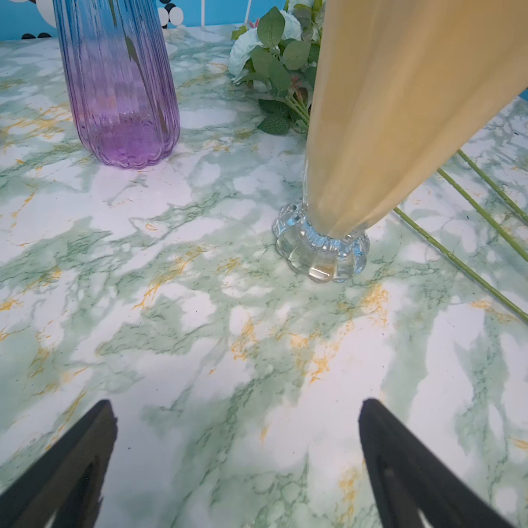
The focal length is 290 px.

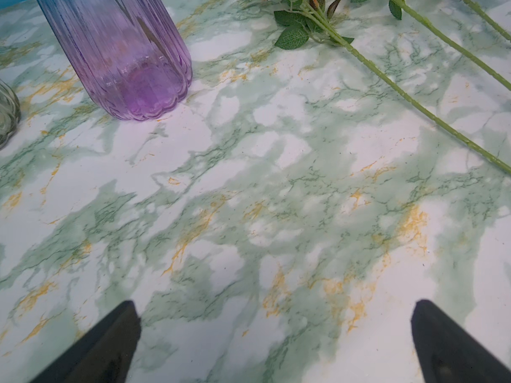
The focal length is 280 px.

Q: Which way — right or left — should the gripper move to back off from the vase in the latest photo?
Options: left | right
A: right
